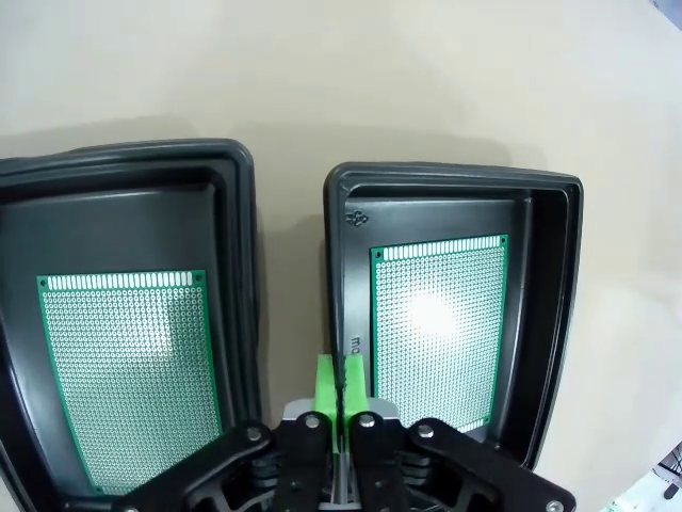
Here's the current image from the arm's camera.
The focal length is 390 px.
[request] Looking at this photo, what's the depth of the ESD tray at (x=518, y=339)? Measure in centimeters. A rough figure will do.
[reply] Approximately 19cm.
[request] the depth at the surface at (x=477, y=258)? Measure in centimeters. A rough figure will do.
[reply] Approximately 17cm.
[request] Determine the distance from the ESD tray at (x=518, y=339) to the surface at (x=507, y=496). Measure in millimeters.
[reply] Approximately 130mm.
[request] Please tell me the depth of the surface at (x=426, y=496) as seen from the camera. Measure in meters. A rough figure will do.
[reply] Approximately 0.09m.
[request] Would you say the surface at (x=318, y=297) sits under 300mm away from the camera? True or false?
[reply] True.
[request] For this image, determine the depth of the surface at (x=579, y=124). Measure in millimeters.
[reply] Approximately 207mm.
